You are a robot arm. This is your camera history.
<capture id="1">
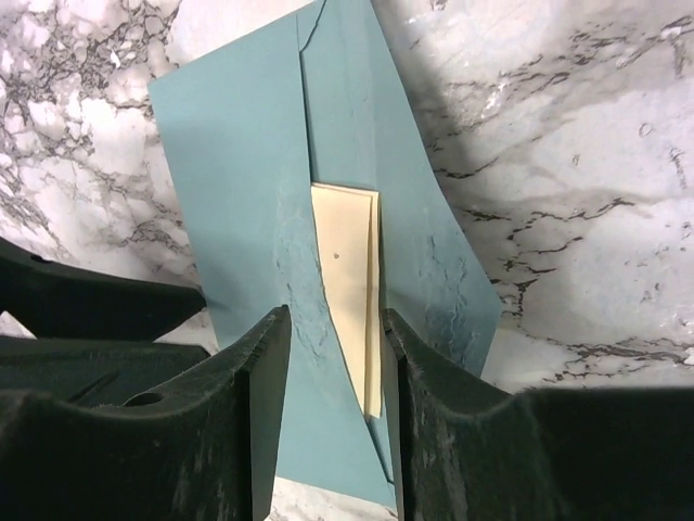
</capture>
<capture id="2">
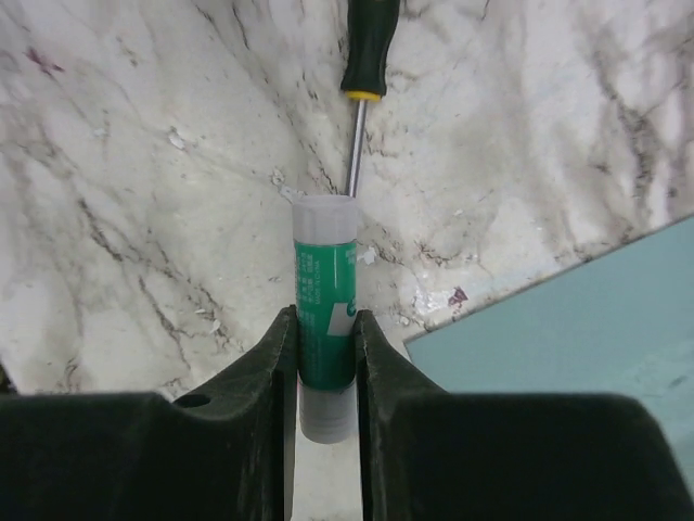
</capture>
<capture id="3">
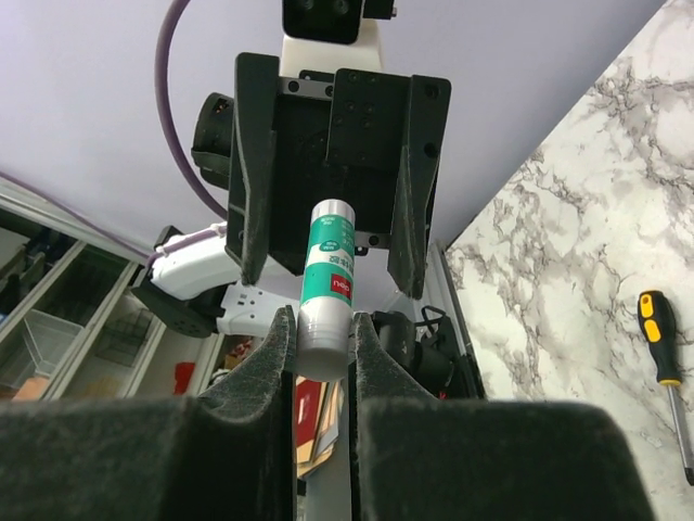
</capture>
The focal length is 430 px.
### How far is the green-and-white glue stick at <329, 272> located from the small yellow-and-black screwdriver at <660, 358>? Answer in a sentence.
The distance of the green-and-white glue stick at <329, 272> from the small yellow-and-black screwdriver at <660, 358> is about 13.5in.

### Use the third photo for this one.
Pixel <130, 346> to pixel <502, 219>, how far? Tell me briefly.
The real-world distance between pixel <130, 346> and pixel <502, 219> is approximately 99.1in.

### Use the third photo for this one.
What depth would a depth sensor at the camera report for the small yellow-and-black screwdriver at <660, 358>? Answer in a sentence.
Relative to the camera, the small yellow-and-black screwdriver at <660, 358> sits at a depth of 13.9in.

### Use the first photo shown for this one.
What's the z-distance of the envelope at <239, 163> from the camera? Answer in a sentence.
The estimated depth of the envelope at <239, 163> from the camera is 7.6in.

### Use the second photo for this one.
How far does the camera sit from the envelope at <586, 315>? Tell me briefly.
The envelope at <586, 315> is at a depth of 7.9in.

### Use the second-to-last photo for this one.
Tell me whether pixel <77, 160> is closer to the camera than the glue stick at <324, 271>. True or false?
false

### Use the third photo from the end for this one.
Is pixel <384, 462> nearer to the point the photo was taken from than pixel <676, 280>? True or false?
false

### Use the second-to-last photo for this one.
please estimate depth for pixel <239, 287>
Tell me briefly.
Pixel <239, 287> lies at roughly 7.5in from the camera.

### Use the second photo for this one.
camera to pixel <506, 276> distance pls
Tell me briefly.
The depth of pixel <506, 276> is 7.7in.

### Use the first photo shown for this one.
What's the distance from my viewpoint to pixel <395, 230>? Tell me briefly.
Looking through the camera, pixel <395, 230> is about 6.4in away.

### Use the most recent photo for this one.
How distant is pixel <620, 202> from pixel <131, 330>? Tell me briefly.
The estimated distance from pixel <620, 202> to pixel <131, 330> is 107.5in.

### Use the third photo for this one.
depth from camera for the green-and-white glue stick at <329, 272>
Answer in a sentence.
The distance between the lens and the green-and-white glue stick at <329, 272> is 6.0in.

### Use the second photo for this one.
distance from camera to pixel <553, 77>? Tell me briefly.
Pixel <553, 77> is at a depth of 7.0in.

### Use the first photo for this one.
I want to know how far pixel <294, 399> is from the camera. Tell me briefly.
Pixel <294, 399> appears at a camera distance of 8.5in.

